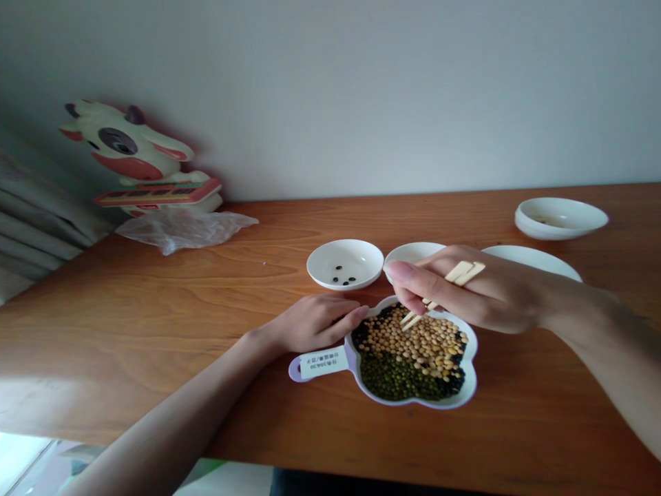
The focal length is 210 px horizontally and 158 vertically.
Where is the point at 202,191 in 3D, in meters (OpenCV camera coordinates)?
(-0.292, -0.172, 0.525)

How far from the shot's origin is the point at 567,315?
0.376ft

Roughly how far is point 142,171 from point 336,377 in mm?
660

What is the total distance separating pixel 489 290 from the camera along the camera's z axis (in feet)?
0.393

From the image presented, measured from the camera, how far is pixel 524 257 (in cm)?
26.3

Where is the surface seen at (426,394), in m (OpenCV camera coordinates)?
(0.096, 0.194, 0.203)

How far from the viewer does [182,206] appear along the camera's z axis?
542 mm

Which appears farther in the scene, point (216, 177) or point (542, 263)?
point (216, 177)

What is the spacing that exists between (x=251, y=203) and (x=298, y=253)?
312 millimetres

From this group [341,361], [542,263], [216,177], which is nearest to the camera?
[341,361]

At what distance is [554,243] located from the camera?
1.118 ft

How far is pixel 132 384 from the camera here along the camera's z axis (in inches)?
11.47

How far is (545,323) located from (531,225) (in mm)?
317

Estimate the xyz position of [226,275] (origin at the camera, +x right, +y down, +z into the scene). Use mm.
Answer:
(-192, 69, 420)

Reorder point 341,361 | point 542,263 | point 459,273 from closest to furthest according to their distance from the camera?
1. point 459,273
2. point 341,361
3. point 542,263

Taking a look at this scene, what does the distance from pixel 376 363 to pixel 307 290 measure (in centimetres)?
17.2

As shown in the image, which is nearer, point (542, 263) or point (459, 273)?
point (459, 273)

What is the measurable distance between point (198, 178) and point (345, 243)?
0.448 m

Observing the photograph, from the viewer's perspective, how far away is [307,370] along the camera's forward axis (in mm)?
226

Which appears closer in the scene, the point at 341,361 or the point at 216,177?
the point at 341,361

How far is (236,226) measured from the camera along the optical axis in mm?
503

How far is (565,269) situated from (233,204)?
2.366 feet

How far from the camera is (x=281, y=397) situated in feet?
0.797
